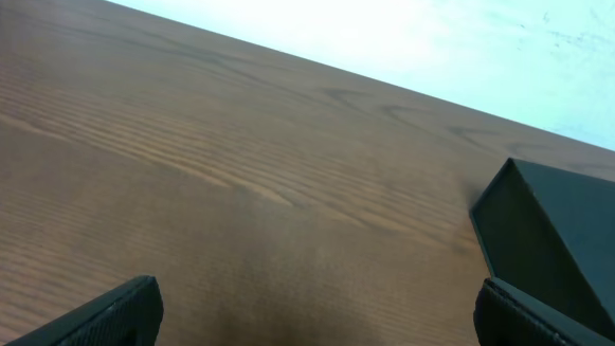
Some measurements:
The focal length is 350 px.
1. Please determine whether the point at 391,204 is closer to the camera than the point at 164,329.
No.
2. What's the as-the-crow-flies distance from the point at 164,329 to the point at 337,95 in cm?
Roughly 39.2 centimeters.
3. Looking at this photo, what's the depth of the point at 89,275 in cm?
The depth is 23.8 centimeters.
4. Pick the farther one: the point at 403,126 or the point at 182,345.
the point at 403,126
5. need distance the point at 403,126 to the point at 292,112
I need it in cm.
Just about 16.3 centimeters.
6. I'd like to know the distance between the point at 391,204 and the point at 89,275. I need it in cm.
Around 26.9 centimeters.
7. What's the depth of the point at 292,112 in this frame in cm?
About 45.3 centimeters.
